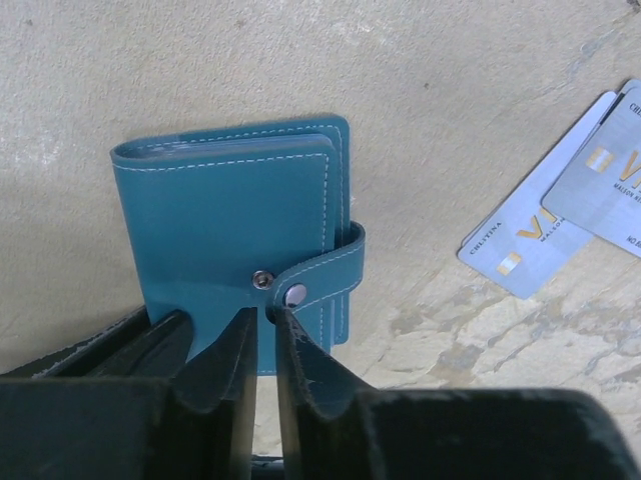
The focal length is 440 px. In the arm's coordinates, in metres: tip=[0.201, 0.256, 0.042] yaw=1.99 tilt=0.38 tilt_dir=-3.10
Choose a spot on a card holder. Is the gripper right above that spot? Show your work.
Card holder: pixel (247, 240)
Going straight down, the gripper lands at: (260, 295)
Gap right in the image ≈ -0.004 m
Gap up in the image ≈ 0.023 m
Image right, in the arm's axes = (cos(yaw), sin(yaw)) = (cos(1.99), sin(1.99)) = (-0.407, 0.913)
Image up, in the arm's axes = (-sin(yaw), cos(yaw)) = (-0.913, -0.407)
Move = gap right × image right + gap up × image up = -0.004 × (-0.407, 0.913) + 0.023 × (-0.913, -0.407) = (-0.019, -0.013) m
New position = tip + move = (0.201, 0.256) + (-0.019, -0.013) = (0.182, 0.243) m
Distance to move = √((-0.019)² + (-0.013)²) = 0.023 m
Lined up (within 0.02 m)? 0.023 ≥ 0.02, so no
